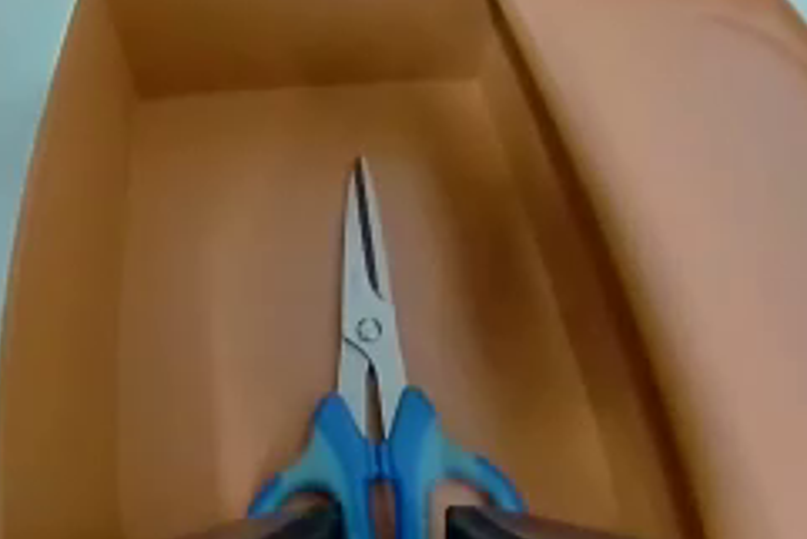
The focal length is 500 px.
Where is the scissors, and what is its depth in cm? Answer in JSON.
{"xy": [416, 456], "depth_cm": 14.5}
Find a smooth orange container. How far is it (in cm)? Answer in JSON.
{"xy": [684, 289], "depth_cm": 12.4}
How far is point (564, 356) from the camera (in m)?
0.18
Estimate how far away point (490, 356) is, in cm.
17.5
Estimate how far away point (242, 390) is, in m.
0.16
